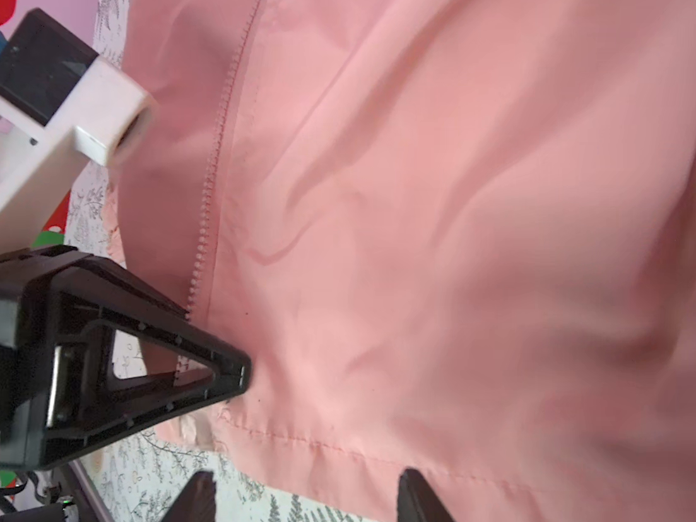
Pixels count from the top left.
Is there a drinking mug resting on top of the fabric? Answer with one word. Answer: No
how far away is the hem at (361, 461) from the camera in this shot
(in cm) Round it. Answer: Somewhere near 16 cm.
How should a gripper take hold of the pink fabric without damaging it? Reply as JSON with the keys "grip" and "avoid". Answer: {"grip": "pinch a fold of the cloth gently near an edge", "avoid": "pulling hard on the zip teeth or the stitching"}
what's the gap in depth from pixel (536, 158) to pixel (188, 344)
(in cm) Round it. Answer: Pixel (188, 344) sits 3 cm further back.
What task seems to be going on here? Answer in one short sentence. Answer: A robot or hand-held gripper seems to be handling a pink garment, perhaps to fold or straighten it.
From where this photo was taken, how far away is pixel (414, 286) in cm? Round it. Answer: Approximately 15 cm.
